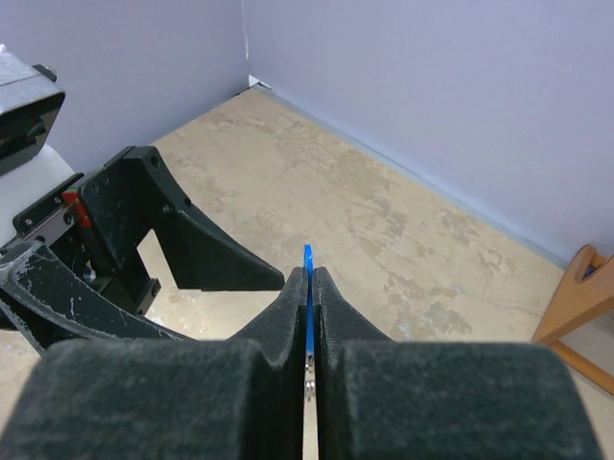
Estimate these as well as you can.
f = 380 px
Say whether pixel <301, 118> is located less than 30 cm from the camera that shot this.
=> Nope.
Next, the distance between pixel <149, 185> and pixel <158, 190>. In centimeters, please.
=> approx 0.6 cm
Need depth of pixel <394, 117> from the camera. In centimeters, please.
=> Roughly 65.0 cm from the viewpoint.
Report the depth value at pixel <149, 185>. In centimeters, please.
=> It's about 21.8 cm away.
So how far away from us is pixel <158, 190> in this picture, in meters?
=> Around 0.219 m.
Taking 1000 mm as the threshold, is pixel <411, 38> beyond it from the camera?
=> Nope.
